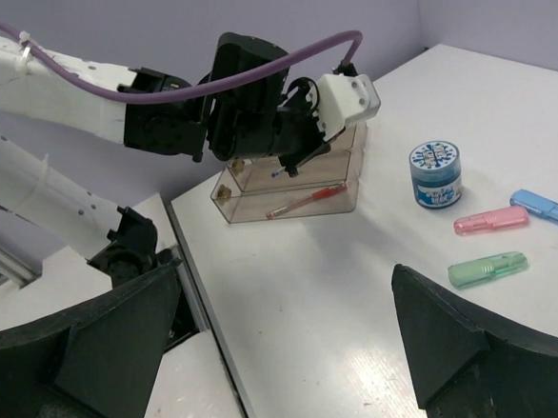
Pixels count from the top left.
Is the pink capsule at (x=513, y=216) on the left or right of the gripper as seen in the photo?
right

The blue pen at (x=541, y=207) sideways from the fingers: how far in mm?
298 mm right

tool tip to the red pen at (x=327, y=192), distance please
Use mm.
roughly 429 mm

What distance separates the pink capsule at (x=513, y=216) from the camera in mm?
roughly 454 mm

